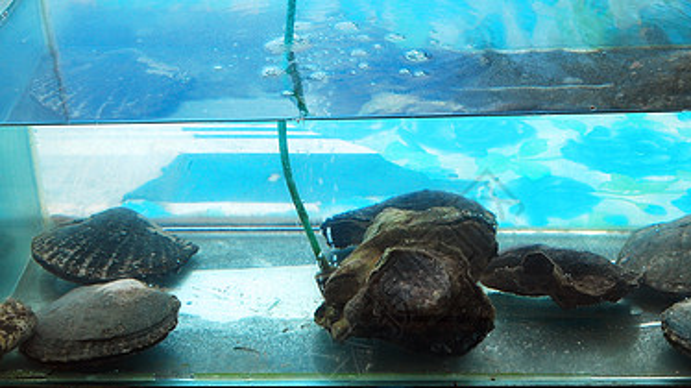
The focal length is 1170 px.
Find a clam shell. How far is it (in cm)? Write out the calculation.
Location: (403, 202)
Opposite edges: (322, 230), (479, 204)
Apparent span = sqrt((479 - 322)^2 + (230 - 204)^2) = 159 px
Physical span: about 11.5 cm
Distance = focal length * physical span / apparent span = 1170 * 11.5 / 159 = 84.6 cm
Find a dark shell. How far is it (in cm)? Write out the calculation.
Location: (414, 283)
Opposite edges: (316, 316), (496, 250)
Apparent span = sqrt((496 - 316)^2 + (316 - 250)^2) = 192 px
Physical span: about 12.0 cm
Distance = focal length * physical span / apparent span = 1170 * 12.0 / 192 = 73.1 cm
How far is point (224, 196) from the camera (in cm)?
90.9
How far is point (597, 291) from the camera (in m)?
0.80
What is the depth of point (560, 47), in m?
0.84
